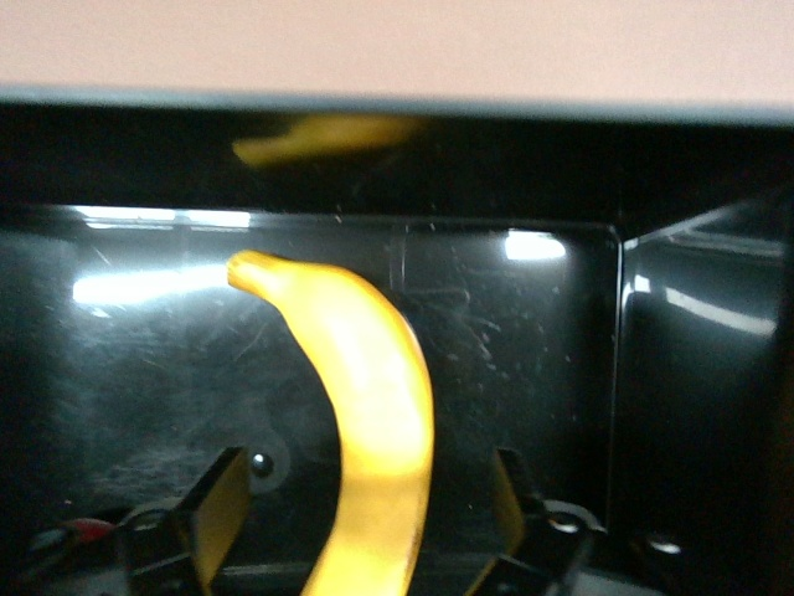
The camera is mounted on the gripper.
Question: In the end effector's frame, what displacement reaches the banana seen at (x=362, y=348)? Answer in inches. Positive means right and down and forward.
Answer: [-0.1, -1.8, +0.3]

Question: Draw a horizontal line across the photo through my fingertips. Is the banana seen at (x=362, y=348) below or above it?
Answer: above

